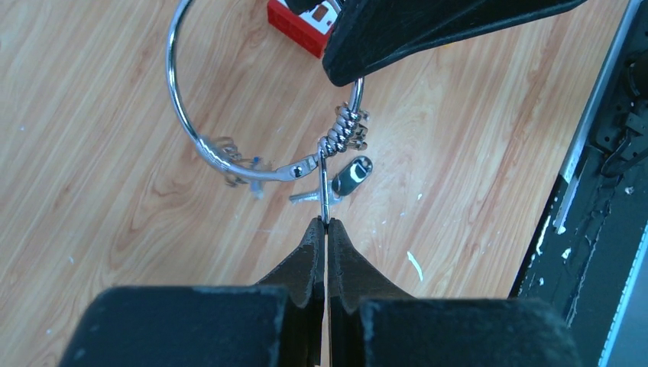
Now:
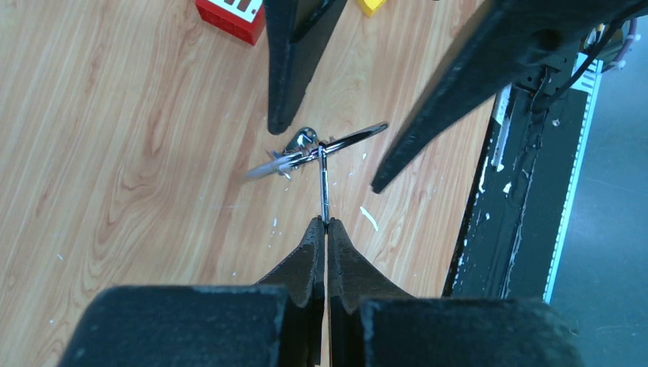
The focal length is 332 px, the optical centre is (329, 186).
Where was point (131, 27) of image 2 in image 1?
[191, 20]
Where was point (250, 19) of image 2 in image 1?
[323, 30]
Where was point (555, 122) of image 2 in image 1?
[628, 190]
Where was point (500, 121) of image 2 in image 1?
[568, 179]
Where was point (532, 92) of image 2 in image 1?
[606, 154]
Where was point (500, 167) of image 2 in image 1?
[562, 230]
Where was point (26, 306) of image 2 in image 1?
[24, 309]
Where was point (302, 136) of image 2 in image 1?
[357, 165]
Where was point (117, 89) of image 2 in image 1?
[165, 83]
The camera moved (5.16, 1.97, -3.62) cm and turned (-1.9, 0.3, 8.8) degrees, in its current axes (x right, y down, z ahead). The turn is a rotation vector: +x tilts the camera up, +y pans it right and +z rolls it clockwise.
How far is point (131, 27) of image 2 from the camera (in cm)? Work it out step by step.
Same point in image 1: (191, 20)
Lens distortion: small
With the camera's turn undone = (191, 20) rotated by (1.9, -0.3, -8.8) degrees = (162, 29)
Disparity in x = 162 - 131 = 31 px
Pixels from centre = 162 - 329 = -167 px
Depth = (focal length × move right - pixels from centre × move ahead) / disparity = (332 × 5.16 - (-167) × (-3.62)) / 31 = (1713.12 - 604.54) / 31 = 1108.58 / 31 = 35.8 cm
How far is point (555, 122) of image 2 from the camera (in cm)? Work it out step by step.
Same point in image 1: (628, 190)
Lens distortion: small
With the camera's turn undone = (628, 190) rotated by (1.9, -0.3, -8.8) degrees = (622, 133)
Disparity in x = 622 - 555 = 67 px
Pixels from centre = 622 - 329 = 293 px
Depth = (focal length × move right - pixels from centre × move ahead) / disparity = (332 × 5.16 - 293 × (-3.62)) / 67 = (1713.12 - (-1060.66)) / 67 = 2773.78 / 67 = 41.4 cm
